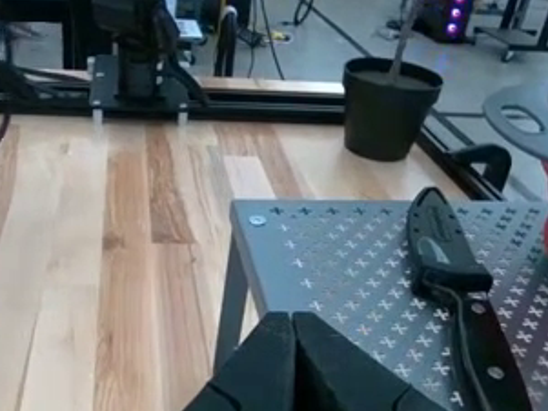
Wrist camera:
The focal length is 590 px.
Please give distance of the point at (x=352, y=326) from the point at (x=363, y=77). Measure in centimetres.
50.1
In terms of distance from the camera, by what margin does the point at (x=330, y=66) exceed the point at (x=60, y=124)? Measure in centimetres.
316.2
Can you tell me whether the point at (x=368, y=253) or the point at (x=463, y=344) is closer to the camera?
point at (x=463, y=344)
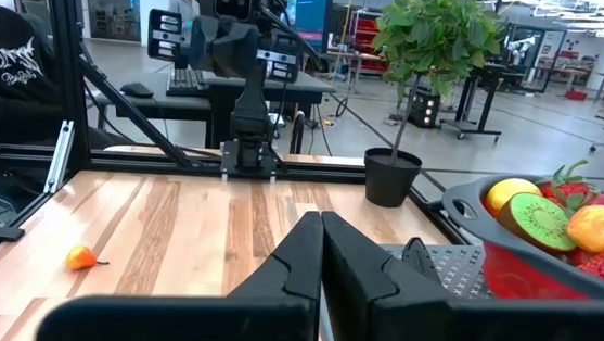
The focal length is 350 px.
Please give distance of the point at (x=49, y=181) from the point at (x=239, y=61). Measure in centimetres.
49.0
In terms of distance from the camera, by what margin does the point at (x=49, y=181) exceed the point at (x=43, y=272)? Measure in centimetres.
19.1
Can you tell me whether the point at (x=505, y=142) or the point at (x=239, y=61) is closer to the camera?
point at (x=239, y=61)
